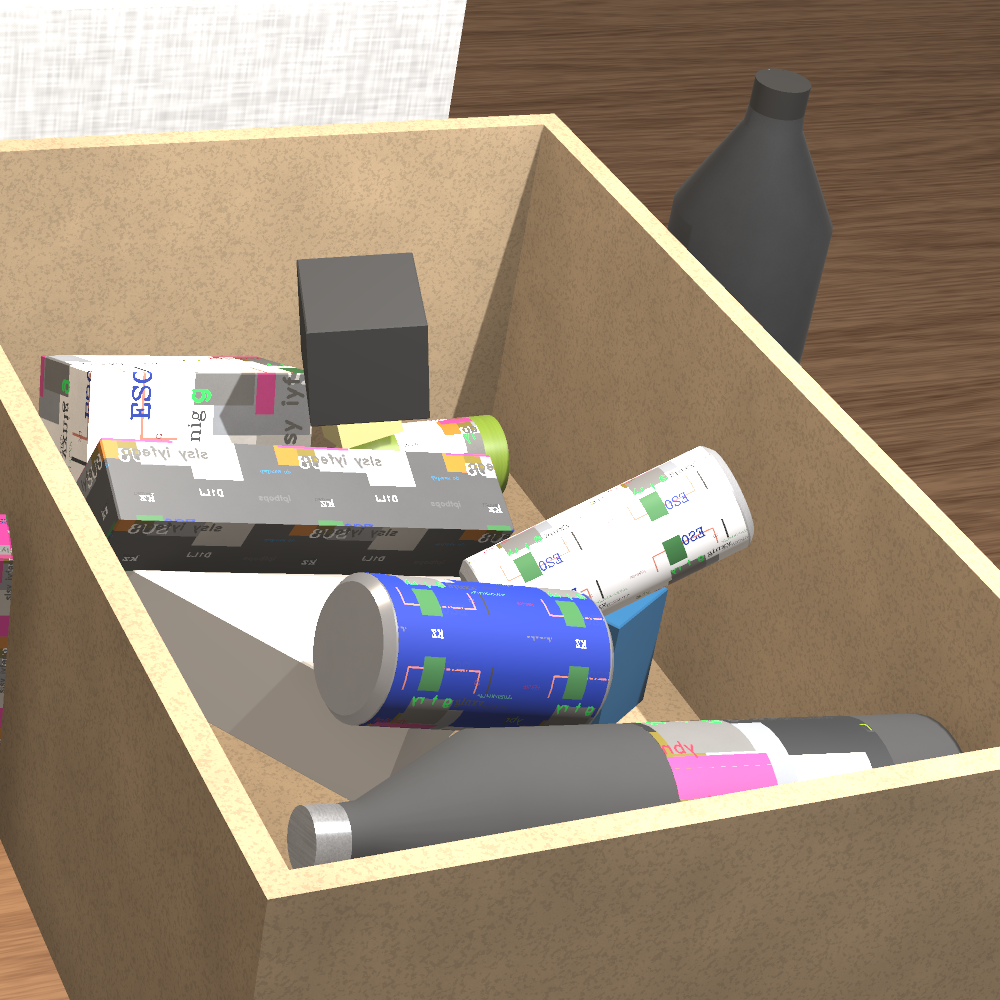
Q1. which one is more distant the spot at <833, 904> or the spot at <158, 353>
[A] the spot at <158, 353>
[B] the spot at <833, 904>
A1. [A] the spot at <158, 353>

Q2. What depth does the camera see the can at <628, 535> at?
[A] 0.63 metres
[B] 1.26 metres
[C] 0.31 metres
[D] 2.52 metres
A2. [B] 1.26 metres

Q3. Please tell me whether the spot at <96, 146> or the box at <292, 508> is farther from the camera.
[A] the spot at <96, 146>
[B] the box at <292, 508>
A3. [A] the spot at <96, 146>

